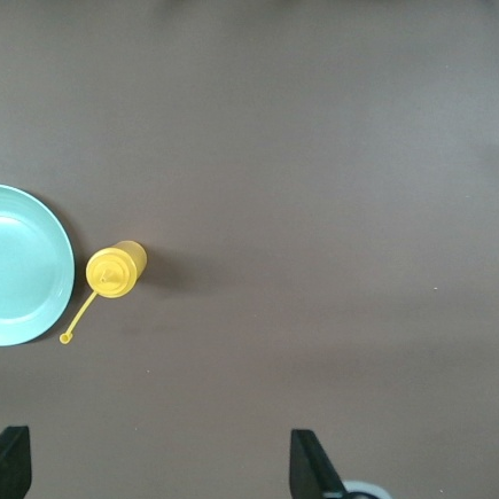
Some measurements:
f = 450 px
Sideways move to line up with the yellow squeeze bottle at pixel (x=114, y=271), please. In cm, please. Should be 6.0 cm left.
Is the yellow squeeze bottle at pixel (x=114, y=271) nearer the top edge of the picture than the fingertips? Yes.
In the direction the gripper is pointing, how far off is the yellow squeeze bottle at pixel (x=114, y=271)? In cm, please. Looks like 25.3 cm.
